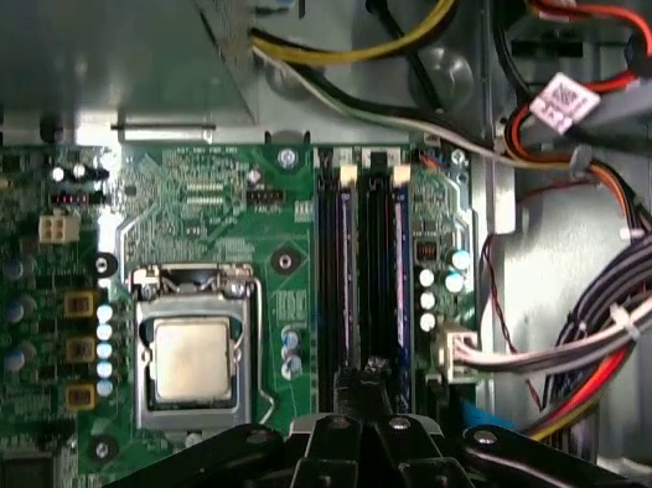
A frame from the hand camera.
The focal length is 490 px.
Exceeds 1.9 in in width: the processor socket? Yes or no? No
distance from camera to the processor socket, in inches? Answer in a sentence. By my estimate, the processor socket is 7.7 in from the camera.
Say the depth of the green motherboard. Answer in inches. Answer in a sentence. The range from the camera to the green motherboard is 8.0 in.
